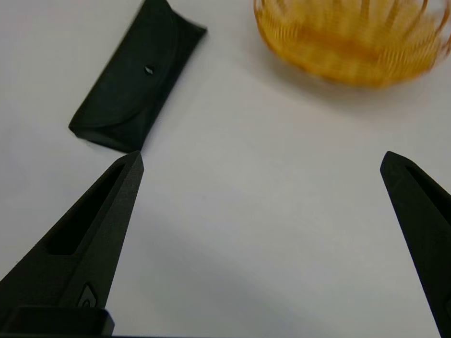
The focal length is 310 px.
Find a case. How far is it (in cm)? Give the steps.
Pixel: (136, 81)
Endpoints: (109, 61), (167, 96)
Apparent size = √((167 - 109)² + (96 - 61)²) = 68 px
Real size ≈ 7.1 cm
Distance from the camera = focal length × real size / apparent size = 310 × 7.1 / 68 = 32.4 cm
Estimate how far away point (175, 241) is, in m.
0.30
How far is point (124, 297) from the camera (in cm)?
28.6
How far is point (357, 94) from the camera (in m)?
0.32
